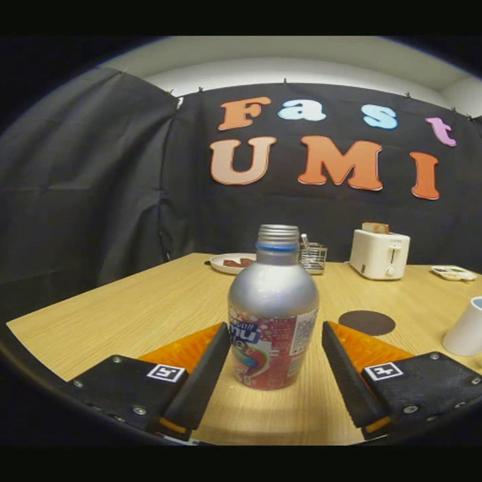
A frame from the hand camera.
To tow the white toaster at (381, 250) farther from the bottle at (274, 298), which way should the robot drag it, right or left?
right
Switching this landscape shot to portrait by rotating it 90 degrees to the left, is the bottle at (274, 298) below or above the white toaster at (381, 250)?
below
